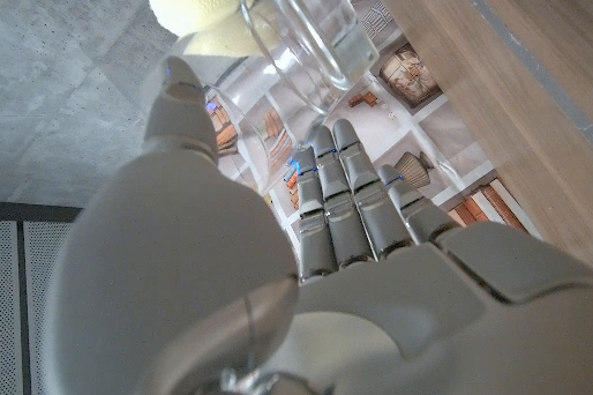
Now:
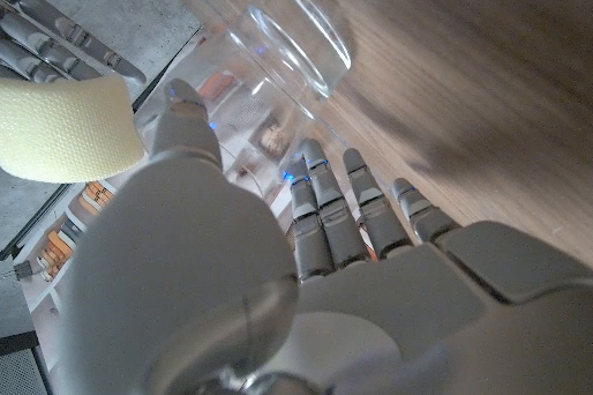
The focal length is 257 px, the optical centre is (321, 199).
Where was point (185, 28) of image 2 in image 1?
out of view
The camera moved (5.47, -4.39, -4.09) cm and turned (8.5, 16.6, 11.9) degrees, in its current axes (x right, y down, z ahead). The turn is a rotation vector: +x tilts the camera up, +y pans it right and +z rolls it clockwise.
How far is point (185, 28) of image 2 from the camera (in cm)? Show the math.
Match in image 1: out of view, so can't triangulate
Depth ≈ 81.8 cm
